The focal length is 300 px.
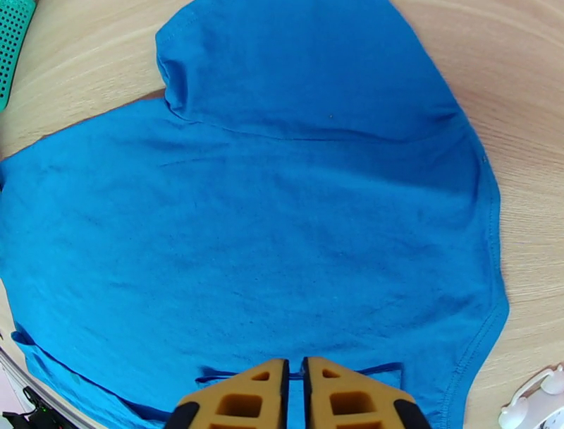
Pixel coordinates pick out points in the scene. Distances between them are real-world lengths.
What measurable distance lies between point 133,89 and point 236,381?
0.219 m

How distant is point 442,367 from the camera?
18.0 cm

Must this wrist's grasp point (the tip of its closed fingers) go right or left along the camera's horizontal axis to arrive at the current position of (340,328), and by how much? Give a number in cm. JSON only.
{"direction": "right", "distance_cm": 3.1}

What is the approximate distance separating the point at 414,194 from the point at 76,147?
278 millimetres

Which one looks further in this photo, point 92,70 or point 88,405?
point 88,405

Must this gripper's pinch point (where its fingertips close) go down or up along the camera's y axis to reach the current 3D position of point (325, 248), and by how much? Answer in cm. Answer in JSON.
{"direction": "up", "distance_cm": 3.3}

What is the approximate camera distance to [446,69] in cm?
15.3

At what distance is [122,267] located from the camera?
211 millimetres

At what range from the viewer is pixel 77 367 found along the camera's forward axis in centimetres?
25.5

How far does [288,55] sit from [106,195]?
0.575 ft

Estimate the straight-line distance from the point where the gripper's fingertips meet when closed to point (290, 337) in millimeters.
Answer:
110

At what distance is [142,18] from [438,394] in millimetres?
399

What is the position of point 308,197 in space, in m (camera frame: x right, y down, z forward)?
(0.010, -0.015, 0.180)

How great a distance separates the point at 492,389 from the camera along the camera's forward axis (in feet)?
0.580

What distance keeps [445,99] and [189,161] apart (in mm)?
172

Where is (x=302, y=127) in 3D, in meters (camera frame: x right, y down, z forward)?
(0.007, -0.057, 0.174)

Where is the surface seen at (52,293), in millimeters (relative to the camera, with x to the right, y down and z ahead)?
(-274, 82, 242)

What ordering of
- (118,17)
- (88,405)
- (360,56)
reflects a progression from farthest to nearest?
(88,405)
(118,17)
(360,56)

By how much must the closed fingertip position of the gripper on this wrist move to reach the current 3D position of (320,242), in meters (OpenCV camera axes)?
(0.015, -0.036, 0.093)

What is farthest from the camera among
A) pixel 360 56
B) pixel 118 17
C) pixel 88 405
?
pixel 88 405

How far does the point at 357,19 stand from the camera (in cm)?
15.6

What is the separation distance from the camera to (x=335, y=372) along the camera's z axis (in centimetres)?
7.8

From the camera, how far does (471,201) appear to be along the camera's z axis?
0.162 meters

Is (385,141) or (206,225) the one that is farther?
(206,225)

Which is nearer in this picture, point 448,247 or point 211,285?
point 448,247

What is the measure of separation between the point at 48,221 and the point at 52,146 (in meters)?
0.078

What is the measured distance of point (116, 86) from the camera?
0.633 feet
